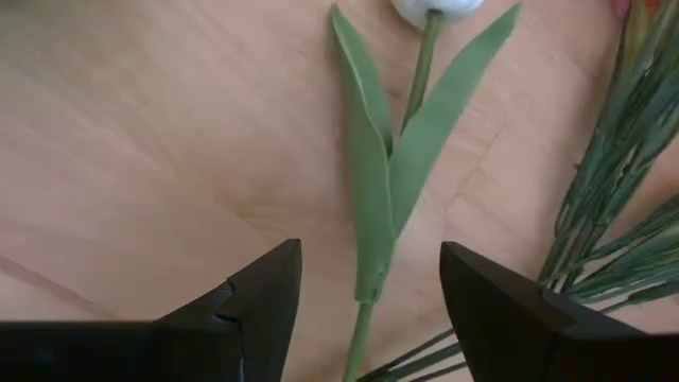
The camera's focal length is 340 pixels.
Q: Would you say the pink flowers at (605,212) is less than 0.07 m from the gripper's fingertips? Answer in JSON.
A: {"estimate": false}
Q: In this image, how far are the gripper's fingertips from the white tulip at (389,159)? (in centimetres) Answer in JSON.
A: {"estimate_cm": 3}
